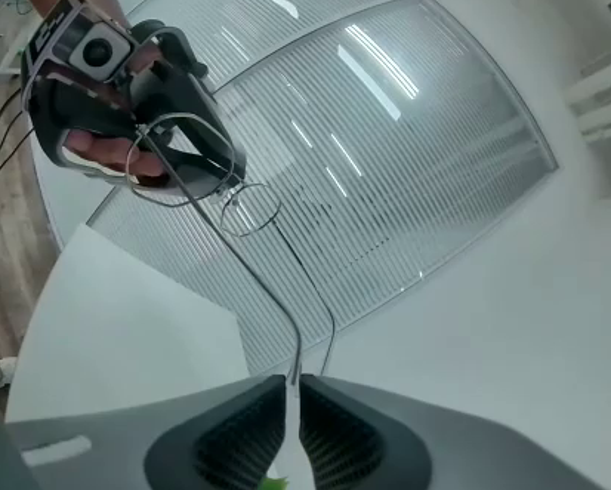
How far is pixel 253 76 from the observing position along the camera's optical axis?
0.740m

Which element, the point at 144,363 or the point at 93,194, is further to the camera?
the point at 93,194

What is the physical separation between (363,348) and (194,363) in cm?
52.0

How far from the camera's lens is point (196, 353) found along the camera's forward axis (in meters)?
0.514

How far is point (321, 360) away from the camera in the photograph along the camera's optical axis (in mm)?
718

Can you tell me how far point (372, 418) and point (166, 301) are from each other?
609 millimetres

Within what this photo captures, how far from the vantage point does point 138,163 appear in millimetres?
126

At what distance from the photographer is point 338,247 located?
755 millimetres

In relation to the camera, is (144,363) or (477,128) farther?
(477,128)

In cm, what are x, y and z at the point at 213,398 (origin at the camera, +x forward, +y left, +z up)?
(6.8, 3.4, -5.7)

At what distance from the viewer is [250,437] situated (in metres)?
0.067

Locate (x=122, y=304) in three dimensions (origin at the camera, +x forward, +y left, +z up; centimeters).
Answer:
(38.9, 39.9, -12.4)

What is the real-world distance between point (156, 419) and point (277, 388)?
53 millimetres

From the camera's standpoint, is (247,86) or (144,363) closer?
(144,363)

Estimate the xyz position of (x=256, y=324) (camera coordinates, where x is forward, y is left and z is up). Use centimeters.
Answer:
(77.6, 17.9, -29.3)

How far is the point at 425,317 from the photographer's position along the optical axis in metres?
0.659

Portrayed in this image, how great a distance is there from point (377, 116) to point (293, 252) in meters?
0.567

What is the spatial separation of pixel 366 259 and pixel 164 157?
0.698 metres

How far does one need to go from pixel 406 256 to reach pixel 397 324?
23.4 centimetres

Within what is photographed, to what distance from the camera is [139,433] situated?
0.132ft

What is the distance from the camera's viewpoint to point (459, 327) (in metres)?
0.610
